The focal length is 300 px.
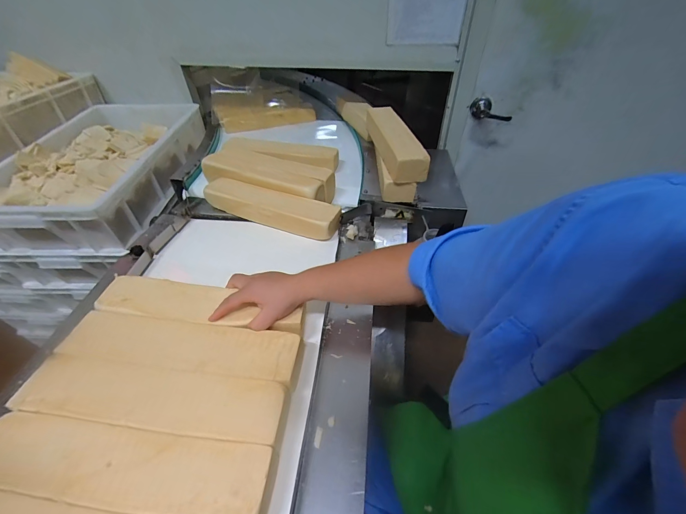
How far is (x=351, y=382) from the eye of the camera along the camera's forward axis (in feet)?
1.483

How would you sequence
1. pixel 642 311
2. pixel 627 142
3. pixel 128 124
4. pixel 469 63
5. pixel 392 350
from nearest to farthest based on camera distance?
pixel 642 311
pixel 392 350
pixel 469 63
pixel 627 142
pixel 128 124

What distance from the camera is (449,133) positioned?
1.062m

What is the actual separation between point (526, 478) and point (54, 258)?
3.431 feet

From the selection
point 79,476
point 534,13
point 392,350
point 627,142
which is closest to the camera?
point 79,476

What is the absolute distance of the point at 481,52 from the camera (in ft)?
2.785

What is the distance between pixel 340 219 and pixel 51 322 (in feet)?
4.245

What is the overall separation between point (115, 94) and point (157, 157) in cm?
79.7

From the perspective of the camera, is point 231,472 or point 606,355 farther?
point 231,472

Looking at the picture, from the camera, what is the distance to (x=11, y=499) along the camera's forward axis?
32.3 cm

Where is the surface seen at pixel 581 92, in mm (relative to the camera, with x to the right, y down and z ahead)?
(730, -502, 922)

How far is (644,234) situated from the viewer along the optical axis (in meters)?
0.195

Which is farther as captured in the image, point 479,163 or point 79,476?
point 479,163

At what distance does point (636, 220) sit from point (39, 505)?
23.64 inches

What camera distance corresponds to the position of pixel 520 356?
260mm

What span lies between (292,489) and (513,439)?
273 mm

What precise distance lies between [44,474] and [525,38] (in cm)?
128.3

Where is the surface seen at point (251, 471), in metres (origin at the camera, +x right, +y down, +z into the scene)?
(-0.102, 0.240, 0.338)

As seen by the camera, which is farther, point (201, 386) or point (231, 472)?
point (201, 386)

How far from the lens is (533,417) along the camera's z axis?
22.5 cm

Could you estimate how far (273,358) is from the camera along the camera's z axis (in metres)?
0.427

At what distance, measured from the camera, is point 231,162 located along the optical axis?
81.8 cm

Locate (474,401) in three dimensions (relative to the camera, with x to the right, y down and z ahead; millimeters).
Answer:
(129, 142, 297)
